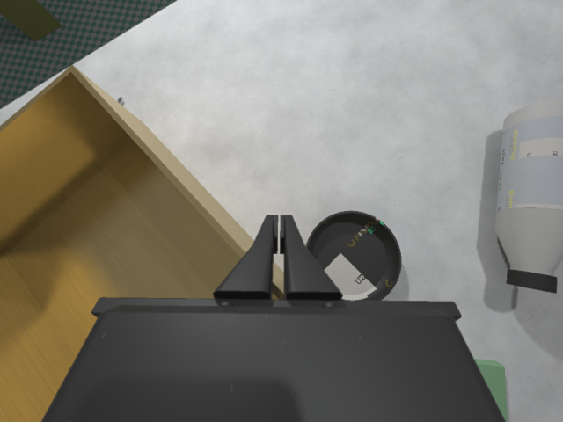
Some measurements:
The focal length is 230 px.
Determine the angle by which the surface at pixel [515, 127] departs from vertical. 9 deg
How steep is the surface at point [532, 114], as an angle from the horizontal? 53 deg
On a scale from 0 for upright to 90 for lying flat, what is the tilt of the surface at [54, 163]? 0 deg
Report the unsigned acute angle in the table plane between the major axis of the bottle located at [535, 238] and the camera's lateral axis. 78 deg
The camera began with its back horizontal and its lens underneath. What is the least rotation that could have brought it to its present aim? 9 deg
